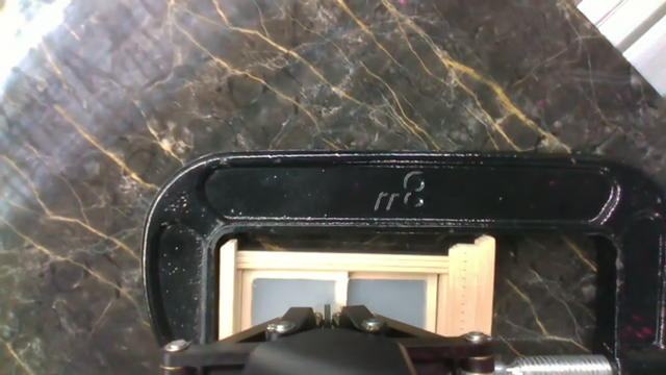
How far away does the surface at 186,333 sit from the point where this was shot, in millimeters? 256 mm.
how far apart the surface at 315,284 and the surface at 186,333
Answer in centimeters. 7.4 cm.
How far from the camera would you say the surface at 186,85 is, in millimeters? 263 mm.
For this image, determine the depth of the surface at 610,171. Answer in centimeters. 26.1 cm.
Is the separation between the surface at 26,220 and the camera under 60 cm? Yes.
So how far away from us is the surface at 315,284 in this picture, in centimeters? 26.3 cm.
